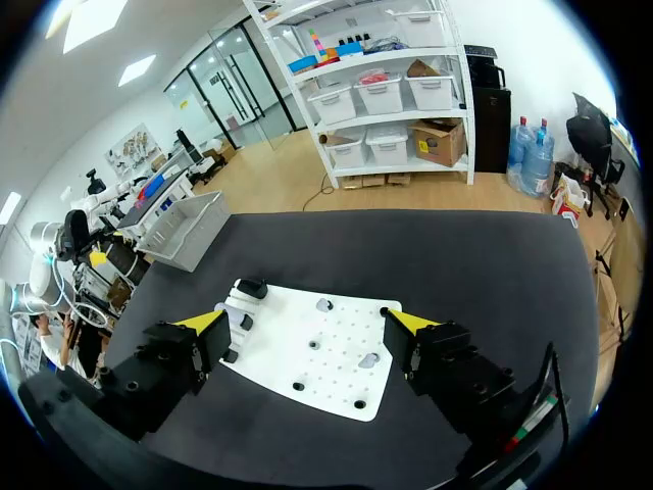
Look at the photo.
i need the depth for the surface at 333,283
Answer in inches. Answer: It's about 13in away.
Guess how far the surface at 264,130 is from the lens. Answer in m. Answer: Estimated at 3.48m.
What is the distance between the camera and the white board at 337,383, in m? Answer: It's 0.21m away.
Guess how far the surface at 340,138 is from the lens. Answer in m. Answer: Maybe 1.56m.
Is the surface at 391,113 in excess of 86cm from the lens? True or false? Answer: True.
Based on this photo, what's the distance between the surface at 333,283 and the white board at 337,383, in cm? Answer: My estimate is 15cm.
